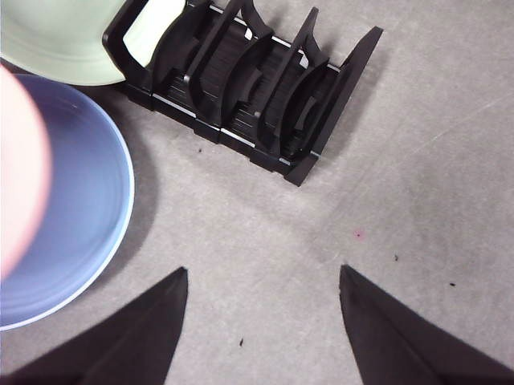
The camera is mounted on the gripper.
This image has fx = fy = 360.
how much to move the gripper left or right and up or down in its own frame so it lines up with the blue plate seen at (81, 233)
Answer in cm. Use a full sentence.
The alignment correction needed for the blue plate seen at (81, 233) in the gripper frame is 14.6 centimeters to the left and 6.4 centimeters down.

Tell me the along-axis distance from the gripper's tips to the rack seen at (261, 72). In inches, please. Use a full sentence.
The fingertips would draw level with the rack seen at (261, 72) after a forward move of 9.6 inches.

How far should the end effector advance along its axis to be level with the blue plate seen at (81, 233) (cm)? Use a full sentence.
The forward distance from the fingertips along the approach axis to the blue plate seen at (81, 233) is 15.5 centimeters.

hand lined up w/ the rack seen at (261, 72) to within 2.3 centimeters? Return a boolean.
False

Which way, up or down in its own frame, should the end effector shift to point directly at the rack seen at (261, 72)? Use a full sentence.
To aim directly at the rack seen at (261, 72), the end effector must shift, in its own frame, up.

